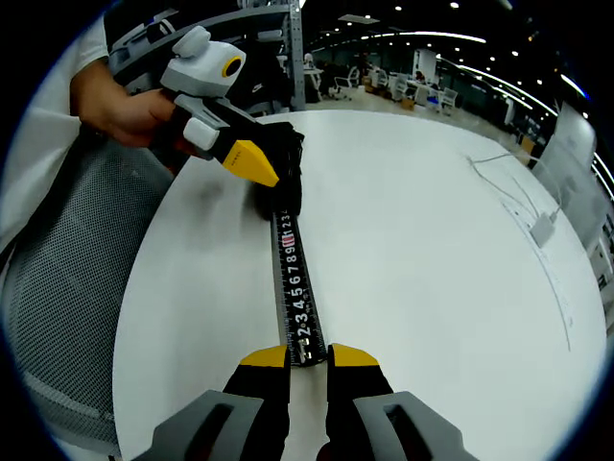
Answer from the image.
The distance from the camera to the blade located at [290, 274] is 0.154 meters.
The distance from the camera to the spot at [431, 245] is 0.186 meters.
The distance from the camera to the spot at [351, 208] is 0.216 meters.
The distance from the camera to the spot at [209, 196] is 0.235 meters.
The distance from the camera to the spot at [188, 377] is 0.112 meters.
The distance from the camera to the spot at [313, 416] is 0.102 meters.
